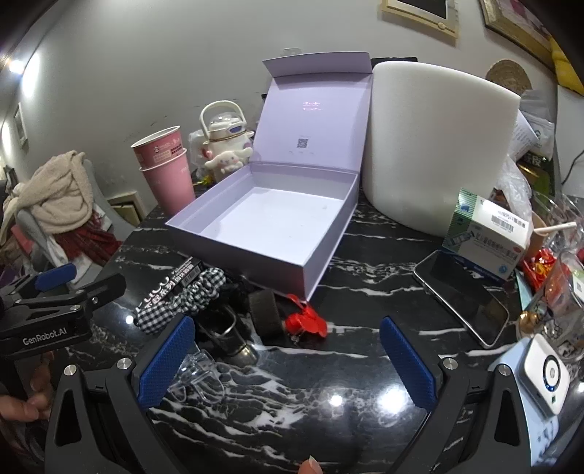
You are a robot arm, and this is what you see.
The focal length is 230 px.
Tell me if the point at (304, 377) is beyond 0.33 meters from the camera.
Nope
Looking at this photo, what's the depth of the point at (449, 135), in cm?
19.9 centimeters
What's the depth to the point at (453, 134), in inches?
7.7 inches
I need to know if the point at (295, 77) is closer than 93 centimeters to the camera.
Yep
